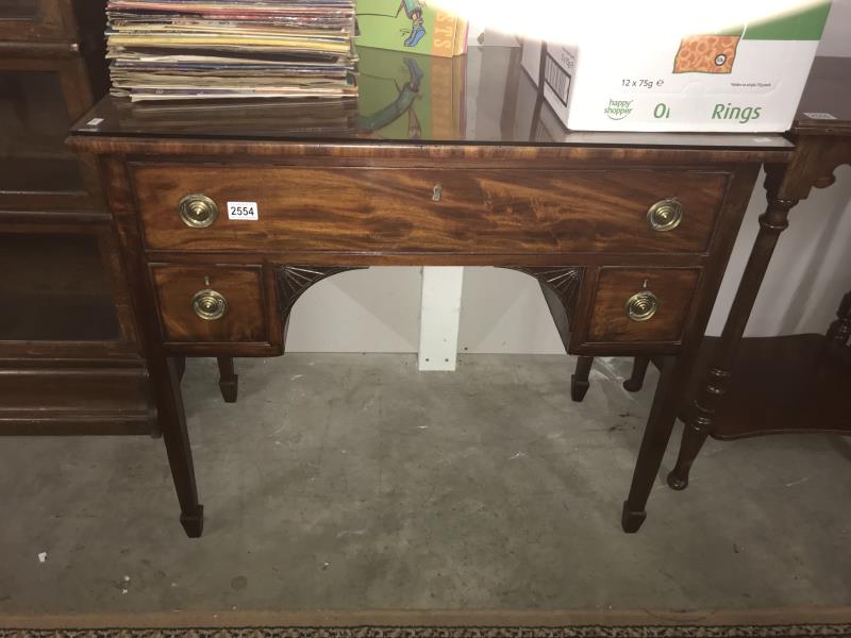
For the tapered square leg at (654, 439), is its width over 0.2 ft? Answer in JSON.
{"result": false}
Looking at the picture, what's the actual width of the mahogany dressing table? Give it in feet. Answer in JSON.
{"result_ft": 2.9}
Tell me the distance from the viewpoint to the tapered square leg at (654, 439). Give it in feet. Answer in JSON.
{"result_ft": 5.8}
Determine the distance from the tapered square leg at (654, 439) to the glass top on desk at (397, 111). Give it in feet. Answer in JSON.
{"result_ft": 2.4}
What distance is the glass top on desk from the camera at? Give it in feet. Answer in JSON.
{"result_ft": 4.9}
